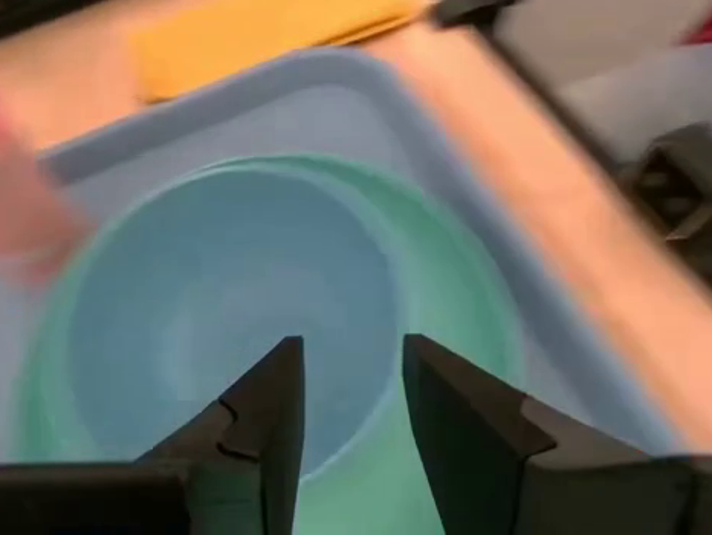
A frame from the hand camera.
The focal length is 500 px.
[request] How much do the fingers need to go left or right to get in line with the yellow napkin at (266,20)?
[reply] 4.3 centimeters to the left
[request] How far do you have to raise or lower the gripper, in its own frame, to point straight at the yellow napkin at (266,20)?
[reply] 10.9 centimeters up
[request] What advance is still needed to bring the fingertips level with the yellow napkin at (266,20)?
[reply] 37.2 centimeters
